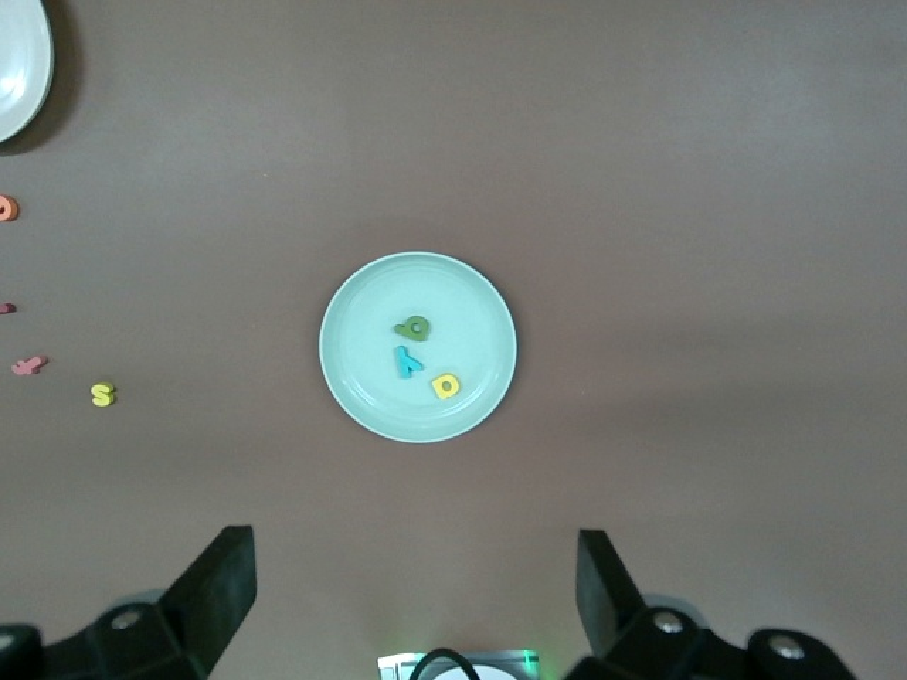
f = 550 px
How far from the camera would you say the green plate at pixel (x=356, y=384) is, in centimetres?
58.0 centimetres
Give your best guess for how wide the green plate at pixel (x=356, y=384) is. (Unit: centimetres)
20.1 centimetres
